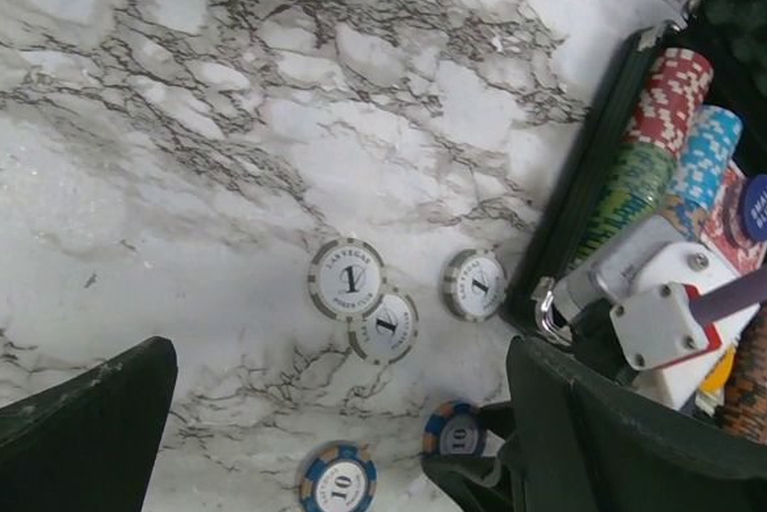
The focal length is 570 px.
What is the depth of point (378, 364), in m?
0.287
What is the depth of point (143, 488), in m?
0.126
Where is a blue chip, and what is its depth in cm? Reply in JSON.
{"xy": [761, 200], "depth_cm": 39.7}
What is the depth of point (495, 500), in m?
0.257
